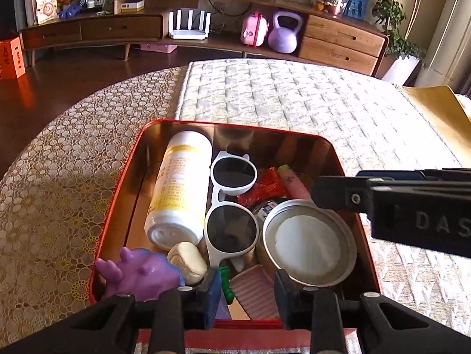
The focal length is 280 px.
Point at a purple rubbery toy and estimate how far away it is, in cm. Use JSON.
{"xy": [141, 272], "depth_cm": 14.5}
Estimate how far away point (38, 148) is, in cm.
28.7
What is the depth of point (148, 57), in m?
1.567
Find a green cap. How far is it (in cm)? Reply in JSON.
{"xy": [283, 168], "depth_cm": 28.2}
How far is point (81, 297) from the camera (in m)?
0.190
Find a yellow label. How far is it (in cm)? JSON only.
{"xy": [182, 191], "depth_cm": 20.6}
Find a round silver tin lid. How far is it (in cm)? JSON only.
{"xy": [309, 244], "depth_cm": 20.4}
